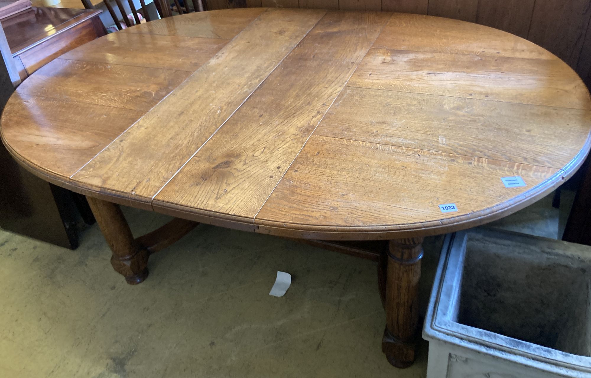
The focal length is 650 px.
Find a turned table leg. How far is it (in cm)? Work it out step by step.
Pixel: (402, 300)
Edges: (398, 366), (405, 238)
Apparent span = sqrt((405 - 398)^2 + (366 - 238)^2) = 128 px
True span: about 47.0 cm
Distance = focal length * true span / apparent span = 650 * 47.0 / 128 = 238.7 cm
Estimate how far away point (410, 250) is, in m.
2.222
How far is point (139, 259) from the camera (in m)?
2.963
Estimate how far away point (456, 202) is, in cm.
192.2
